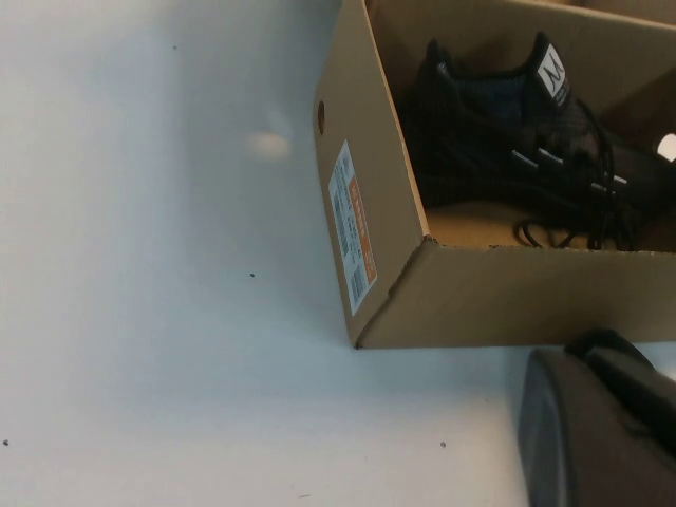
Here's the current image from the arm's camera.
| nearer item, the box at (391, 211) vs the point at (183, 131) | box at (391, 211) |
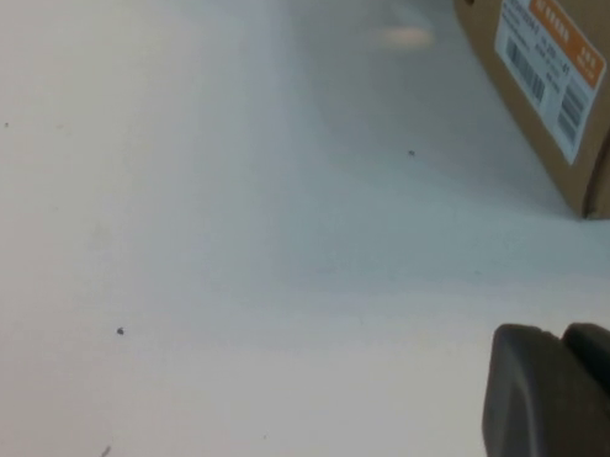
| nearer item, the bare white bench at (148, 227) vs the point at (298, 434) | point at (298, 434) |
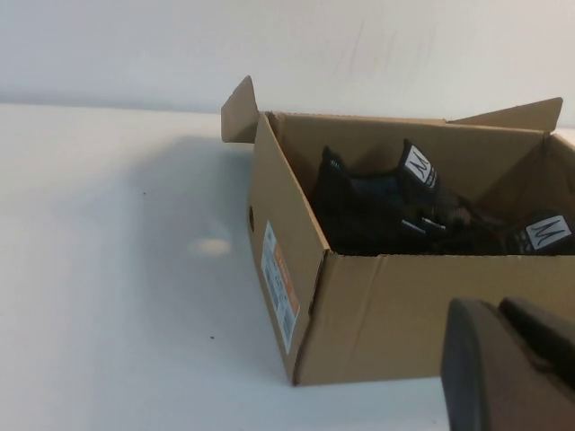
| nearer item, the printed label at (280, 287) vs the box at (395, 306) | box |
